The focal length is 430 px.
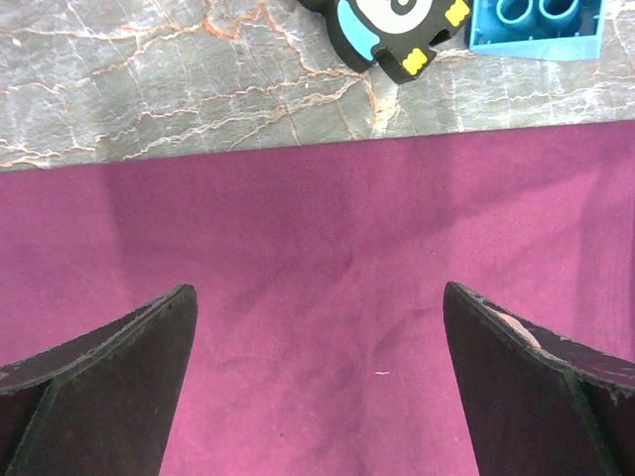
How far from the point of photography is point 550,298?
0.723ft

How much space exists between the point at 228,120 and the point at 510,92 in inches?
5.01

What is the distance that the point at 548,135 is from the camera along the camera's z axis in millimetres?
201

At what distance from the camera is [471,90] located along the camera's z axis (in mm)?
190

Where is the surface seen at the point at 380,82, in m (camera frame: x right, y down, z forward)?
(0.027, -0.066, 0.183)

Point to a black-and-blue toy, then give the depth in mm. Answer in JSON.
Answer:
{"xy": [387, 25], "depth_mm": 160}

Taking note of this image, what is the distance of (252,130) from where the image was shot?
0.582ft

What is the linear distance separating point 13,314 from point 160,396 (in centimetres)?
10.2

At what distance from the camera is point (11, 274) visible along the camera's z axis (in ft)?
0.565

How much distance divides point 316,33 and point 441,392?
18.2 centimetres

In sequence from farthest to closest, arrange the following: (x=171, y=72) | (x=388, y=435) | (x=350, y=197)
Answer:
(x=388, y=435)
(x=350, y=197)
(x=171, y=72)

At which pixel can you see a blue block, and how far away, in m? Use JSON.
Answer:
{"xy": [536, 25], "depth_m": 0.171}

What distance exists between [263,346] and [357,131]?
4.17 inches

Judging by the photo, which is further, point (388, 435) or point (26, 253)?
point (388, 435)

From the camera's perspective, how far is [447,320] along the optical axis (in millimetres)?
140

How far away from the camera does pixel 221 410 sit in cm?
20.1

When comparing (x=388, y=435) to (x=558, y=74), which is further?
(x=388, y=435)

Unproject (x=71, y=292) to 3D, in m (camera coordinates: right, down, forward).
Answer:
(-0.102, 0.022, 0.178)

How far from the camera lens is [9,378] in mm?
73

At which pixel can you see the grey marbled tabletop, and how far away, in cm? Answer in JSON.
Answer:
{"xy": [144, 79], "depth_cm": 16.6}
